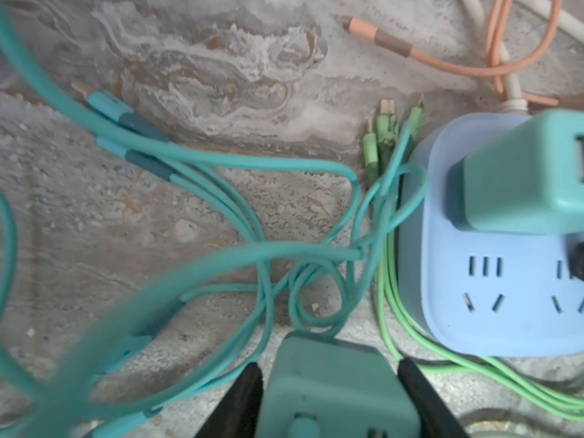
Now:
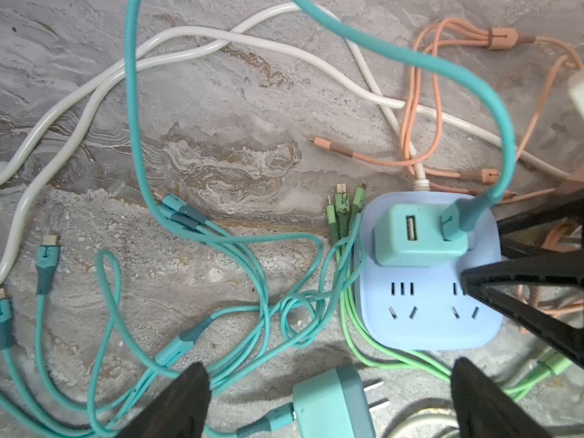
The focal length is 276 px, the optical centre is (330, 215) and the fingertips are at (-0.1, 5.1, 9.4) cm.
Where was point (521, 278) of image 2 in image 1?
out of view
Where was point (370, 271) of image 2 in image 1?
[440, 237]
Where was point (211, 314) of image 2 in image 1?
[181, 293]
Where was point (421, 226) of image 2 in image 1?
out of view
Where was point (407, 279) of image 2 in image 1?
[493, 252]
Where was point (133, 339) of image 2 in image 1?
[51, 325]
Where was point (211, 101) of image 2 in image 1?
out of view
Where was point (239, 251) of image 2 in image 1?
[224, 195]
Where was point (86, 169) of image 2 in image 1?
out of view
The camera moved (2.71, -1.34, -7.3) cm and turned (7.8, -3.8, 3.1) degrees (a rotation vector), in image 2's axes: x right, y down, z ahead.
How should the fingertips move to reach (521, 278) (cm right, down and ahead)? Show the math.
Match in image 1: out of view, so can't triangulate
Depth: about 15.1 cm
Right of the camera: about 10.5 cm
Down from the camera: about 3.2 cm
From the fingertips = (right, down, depth) - fingertips = (10.5, 3.2, 15.1) - (-0.1, 5.1, 9.4) = (10.6, -1.9, 5.7) cm
Between the fingers? no
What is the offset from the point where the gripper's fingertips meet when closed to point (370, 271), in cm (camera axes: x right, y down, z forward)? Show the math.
Match in image 1: (440, 237)
Lens distortion: small
Without the rotation = (440, 237) rotated by (-7.8, 3.8, -3.1) degrees = (466, 270)
Parallax in x = 466 - 370 = 96 px
Pixels from centre = 466 - 330 = 136 px
Depth = (focal length * move right - pixels from centre * move ahead) / parallax = (276 * 2.71 - 136 * (-7.3)) / 96 = (747.96 - (-992.8)) / 96 = 1740.76 / 96 = 18.1 cm
Right of the camera: about 2.6 cm
Down from the camera: about 3.5 cm
From the fingertips = (right, down, depth) - fingertips = (2.6, 3.5, 18.1) - (-0.1, 5.1, 9.4) = (2.7, -1.6, 8.7) cm
Between the fingers? no
